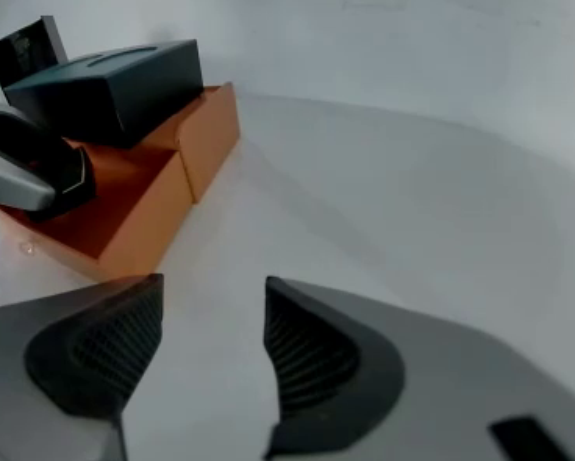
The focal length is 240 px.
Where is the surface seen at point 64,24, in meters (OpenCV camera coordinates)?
(-0.704, -0.662, 0.351)

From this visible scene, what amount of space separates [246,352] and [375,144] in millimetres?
272

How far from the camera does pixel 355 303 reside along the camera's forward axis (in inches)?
3.24

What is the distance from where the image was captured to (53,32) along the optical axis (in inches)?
6.25

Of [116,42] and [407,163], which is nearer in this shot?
[407,163]

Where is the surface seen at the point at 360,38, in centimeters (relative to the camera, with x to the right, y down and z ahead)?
(13.0, -27.4, 29.1)

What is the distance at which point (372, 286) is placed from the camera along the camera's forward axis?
7.10 inches

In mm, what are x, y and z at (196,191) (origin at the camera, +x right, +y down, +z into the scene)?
(-86, -36, 214)

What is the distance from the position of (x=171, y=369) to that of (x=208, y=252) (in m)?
0.09

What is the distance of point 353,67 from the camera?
0.33m

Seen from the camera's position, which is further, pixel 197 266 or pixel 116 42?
pixel 116 42

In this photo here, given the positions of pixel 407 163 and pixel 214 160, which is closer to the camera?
pixel 214 160

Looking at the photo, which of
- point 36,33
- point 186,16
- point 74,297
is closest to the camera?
point 74,297

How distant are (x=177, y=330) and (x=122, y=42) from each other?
68.2 centimetres

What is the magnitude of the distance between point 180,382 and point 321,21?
1.486ft

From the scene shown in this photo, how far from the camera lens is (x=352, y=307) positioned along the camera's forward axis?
0.264ft

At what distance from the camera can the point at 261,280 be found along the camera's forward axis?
0.587 ft

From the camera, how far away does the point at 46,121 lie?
15.4 cm

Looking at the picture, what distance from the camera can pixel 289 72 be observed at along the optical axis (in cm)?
36.3

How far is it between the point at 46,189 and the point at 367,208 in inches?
10.55

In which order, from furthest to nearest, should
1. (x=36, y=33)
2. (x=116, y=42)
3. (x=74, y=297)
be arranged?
(x=116, y=42), (x=36, y=33), (x=74, y=297)

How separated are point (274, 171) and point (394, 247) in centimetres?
14.1

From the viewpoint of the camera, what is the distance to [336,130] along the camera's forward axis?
31.8 centimetres
